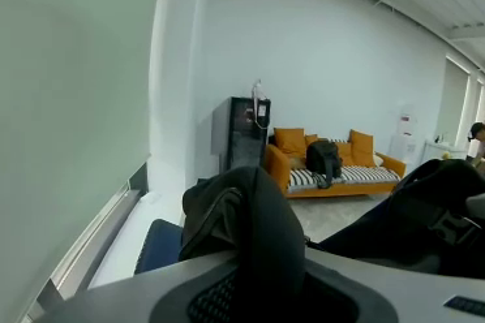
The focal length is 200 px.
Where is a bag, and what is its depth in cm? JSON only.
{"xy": [322, 153], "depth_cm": 183.1}
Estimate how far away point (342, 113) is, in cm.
236.3
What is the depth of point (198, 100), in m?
1.962
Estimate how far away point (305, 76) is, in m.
2.139
